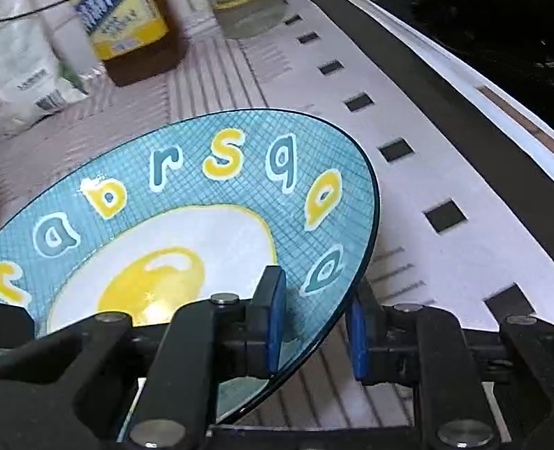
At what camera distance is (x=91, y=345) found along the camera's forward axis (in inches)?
3.29

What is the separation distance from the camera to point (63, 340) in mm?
86

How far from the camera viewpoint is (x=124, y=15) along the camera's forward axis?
40.5 cm

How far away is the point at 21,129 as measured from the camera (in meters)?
0.48

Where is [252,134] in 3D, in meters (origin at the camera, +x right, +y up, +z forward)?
(-0.011, 0.040, 0.227)

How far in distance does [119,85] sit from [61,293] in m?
0.29

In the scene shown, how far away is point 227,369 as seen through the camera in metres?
0.10

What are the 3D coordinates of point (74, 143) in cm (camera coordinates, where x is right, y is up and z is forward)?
(-16.9, 6.4, 40.9)

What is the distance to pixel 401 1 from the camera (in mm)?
487

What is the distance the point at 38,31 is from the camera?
43.5 centimetres

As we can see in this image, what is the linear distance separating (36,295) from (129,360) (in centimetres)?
14.9

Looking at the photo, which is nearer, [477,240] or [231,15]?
[477,240]

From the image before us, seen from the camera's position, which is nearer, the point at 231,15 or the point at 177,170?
the point at 177,170

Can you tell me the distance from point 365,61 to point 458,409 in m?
0.30

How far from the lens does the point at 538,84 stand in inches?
13.14

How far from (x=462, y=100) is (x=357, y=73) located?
8.2 centimetres

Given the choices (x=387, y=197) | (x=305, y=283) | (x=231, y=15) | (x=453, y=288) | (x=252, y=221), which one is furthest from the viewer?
(x=231, y=15)

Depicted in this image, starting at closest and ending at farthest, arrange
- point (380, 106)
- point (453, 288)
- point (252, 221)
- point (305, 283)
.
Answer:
point (305, 283) → point (453, 288) → point (252, 221) → point (380, 106)

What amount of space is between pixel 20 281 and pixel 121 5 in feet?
0.91

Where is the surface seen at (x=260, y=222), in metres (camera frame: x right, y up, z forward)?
(-0.007, 0.001, 0.208)

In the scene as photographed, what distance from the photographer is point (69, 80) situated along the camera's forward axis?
470 millimetres

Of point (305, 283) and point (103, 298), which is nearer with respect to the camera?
point (305, 283)

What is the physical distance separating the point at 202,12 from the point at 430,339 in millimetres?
468
